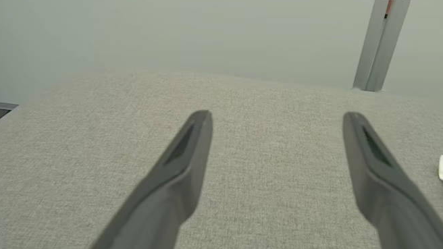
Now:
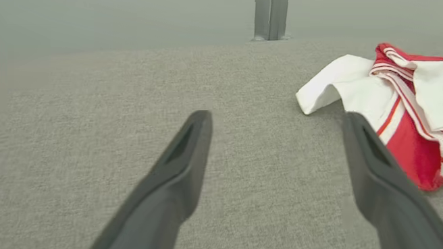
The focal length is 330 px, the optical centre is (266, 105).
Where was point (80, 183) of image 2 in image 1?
[236, 171]
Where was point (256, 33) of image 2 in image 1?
[354, 84]
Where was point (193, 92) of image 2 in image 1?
[317, 123]
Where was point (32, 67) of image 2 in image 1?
[190, 80]
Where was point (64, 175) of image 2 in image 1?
[224, 162]
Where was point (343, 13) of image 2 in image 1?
[442, 80]
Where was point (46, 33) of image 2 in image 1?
[181, 56]
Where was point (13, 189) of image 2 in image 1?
hidden
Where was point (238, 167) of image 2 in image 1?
hidden
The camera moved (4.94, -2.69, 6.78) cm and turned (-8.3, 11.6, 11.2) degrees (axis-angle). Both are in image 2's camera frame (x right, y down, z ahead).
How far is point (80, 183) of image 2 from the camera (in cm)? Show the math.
Match in image 1: (236, 171)
Lens distortion: small
Without the rotation = (236, 171) rotated by (8.3, -11.6, -11.2) degrees = (177, 135)
Shift in x = 177 - 80 = 97 px
Pixels from centre = 177 - 266 = -89 px
Depth = (focal length * move right - pixels from centre * move ahead) / shift = (330 * 4.94 - (-89) * 6.78) / 97 = (1630.2 - (-603.42)) / 97 = 2233.62 / 97 = 23.0 cm
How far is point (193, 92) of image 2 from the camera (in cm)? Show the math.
Match in image 1: (317, 123)
Lens distortion: small
Without the rotation = (317, 123) rotated by (8.3, -11.6, -11.2) degrees = (248, 72)
Shift in x = 248 - 193 = 55 px
Pixels from centre = 248 - 266 = -18 px
Depth = (focal length * move right - pixels from centre * move ahead) / shift = (330 * 4.94 - (-18) * 6.78) / 55 = (1630.2 - (-122.04)) / 55 = 1752.24 / 55 = 31.9 cm
